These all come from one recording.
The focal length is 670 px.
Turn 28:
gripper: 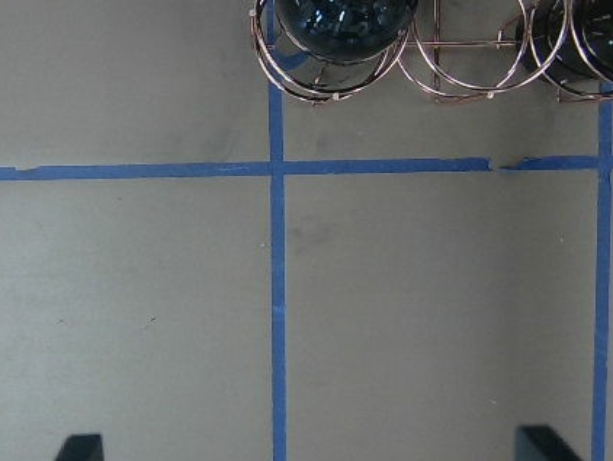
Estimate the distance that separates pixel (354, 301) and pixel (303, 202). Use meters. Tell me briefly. Just about 0.082m.
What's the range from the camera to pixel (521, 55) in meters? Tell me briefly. Around 0.432m.
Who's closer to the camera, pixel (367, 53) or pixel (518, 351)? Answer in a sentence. Pixel (367, 53) is closest.
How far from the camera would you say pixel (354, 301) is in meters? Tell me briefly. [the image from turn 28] Maybe 0.501m.
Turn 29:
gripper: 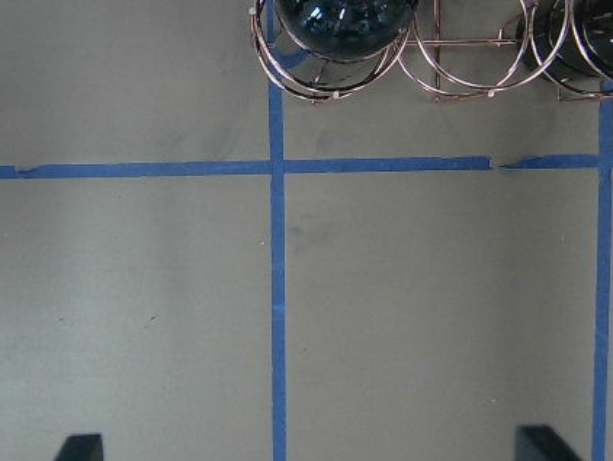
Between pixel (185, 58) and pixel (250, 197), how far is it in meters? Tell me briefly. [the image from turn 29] Roughly 0.110m.
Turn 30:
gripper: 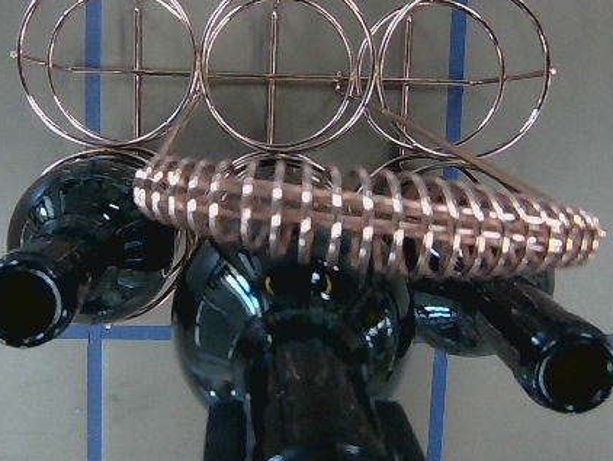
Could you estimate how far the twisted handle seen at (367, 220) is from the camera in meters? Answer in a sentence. It's 0.122m away.
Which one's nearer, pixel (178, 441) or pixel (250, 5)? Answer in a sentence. Pixel (250, 5) is nearer.
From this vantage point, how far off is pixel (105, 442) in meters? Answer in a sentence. It's roughly 0.466m from the lens.
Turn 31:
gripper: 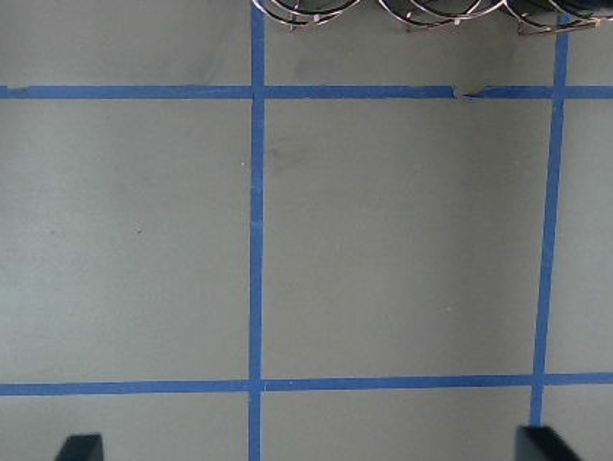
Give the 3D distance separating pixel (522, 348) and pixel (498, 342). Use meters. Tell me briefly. Straight line: 0.021m.
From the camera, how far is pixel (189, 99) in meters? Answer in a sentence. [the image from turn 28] Pixel (189, 99) sits about 0.475m away.
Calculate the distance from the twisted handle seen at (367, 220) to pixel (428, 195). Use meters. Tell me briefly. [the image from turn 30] Approximately 0.014m.
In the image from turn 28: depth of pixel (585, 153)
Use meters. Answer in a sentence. Pixel (585, 153) sits about 0.498m away.
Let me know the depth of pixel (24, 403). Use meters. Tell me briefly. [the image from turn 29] Approximately 0.495m.
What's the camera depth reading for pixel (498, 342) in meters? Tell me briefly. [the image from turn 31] Somewhere near 0.576m.
